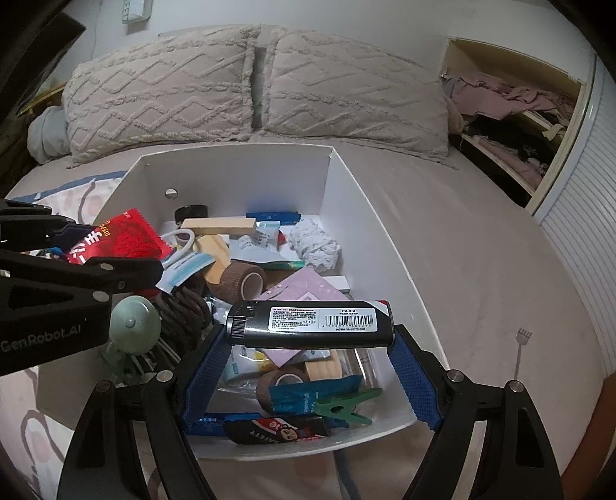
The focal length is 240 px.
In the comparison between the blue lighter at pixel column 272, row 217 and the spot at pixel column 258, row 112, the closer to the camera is the blue lighter at pixel column 272, row 217.
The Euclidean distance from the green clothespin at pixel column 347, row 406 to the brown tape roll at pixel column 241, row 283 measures 136 millimetres.
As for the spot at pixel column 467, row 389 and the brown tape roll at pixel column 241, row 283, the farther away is the brown tape roll at pixel column 241, row 283.
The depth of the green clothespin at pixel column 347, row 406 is 142 millimetres.
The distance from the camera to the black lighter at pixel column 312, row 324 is 105 millimetres.
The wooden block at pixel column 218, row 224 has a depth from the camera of 265 millimetres.
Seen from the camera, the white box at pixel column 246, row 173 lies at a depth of 291 millimetres.
